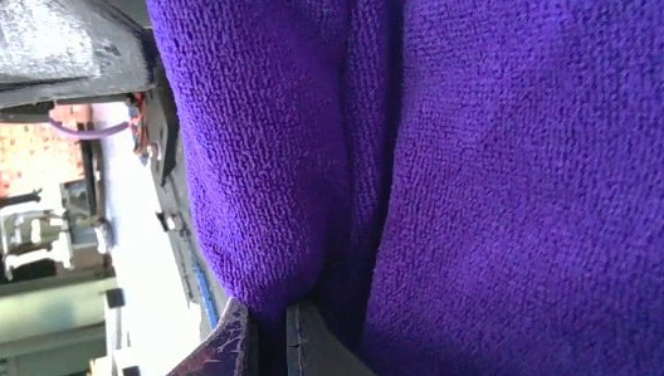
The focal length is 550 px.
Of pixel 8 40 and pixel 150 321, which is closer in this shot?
pixel 8 40

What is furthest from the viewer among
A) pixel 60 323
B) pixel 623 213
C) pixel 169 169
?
pixel 60 323

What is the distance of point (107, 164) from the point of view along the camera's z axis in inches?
28.10

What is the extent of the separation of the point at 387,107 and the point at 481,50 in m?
0.03

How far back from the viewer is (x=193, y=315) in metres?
0.36

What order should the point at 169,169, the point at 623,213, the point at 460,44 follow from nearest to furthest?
1. the point at 623,213
2. the point at 460,44
3. the point at 169,169

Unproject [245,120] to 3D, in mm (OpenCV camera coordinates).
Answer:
(-17, -13, 105)

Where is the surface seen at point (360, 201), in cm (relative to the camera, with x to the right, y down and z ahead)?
(0.6, 0.3, 12.3)

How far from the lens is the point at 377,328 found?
0.399 feet

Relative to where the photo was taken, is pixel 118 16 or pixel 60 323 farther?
pixel 60 323

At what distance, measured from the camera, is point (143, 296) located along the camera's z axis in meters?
0.57

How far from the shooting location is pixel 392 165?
0.402ft

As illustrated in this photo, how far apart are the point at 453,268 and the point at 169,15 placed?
72 millimetres

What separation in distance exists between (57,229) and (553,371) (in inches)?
124.35

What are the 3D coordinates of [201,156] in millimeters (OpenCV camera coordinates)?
(-27, -6, 111)

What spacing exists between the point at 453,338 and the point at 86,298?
181.85 inches

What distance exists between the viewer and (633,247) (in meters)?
0.08

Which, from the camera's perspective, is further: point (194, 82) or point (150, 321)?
point (150, 321)

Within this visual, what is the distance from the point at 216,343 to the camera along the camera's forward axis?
0.10 metres

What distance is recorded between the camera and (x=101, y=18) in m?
0.11

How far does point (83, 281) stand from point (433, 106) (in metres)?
4.59

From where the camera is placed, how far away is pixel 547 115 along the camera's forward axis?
0.286 ft
